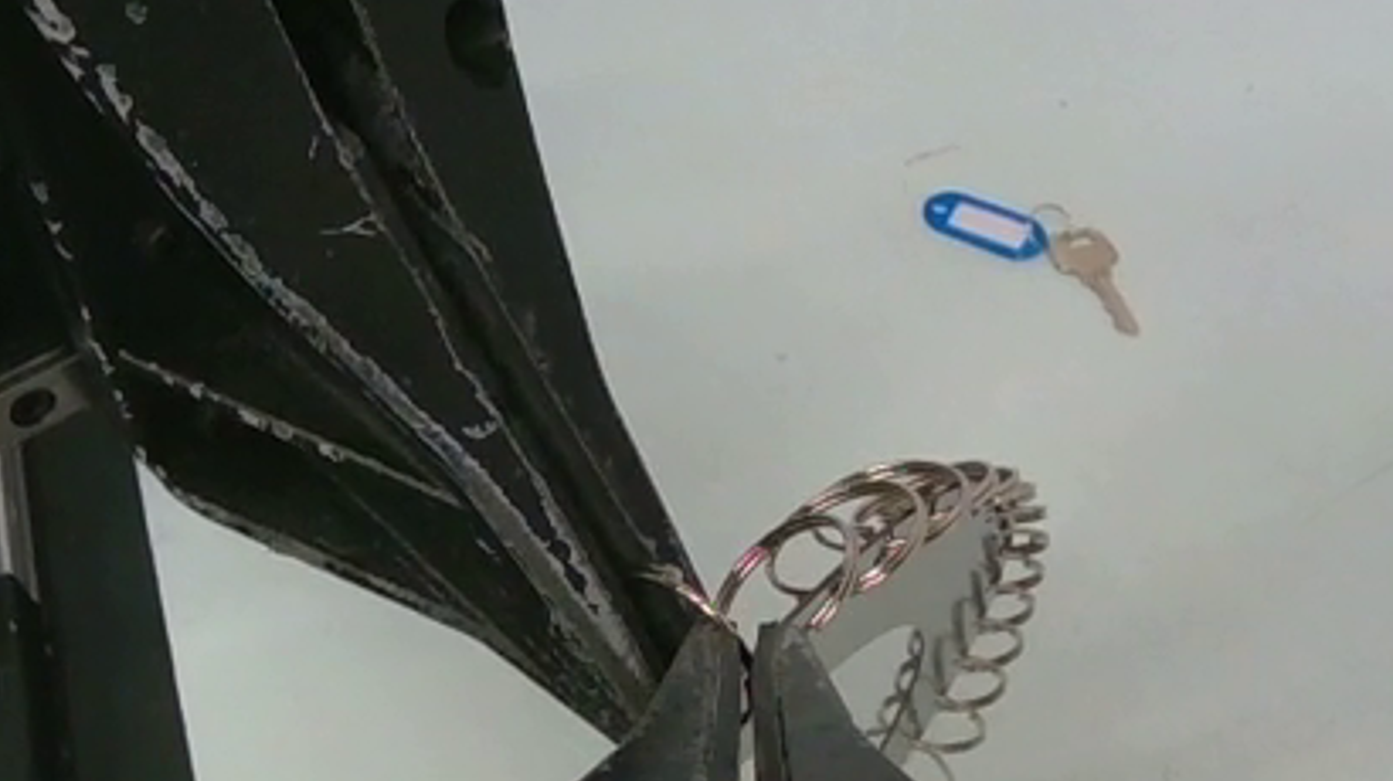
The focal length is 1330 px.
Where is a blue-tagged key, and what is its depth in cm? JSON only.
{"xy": [966, 219], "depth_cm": 50.3}
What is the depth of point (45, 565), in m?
0.415
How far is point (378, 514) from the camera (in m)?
0.170
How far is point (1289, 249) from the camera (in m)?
0.499
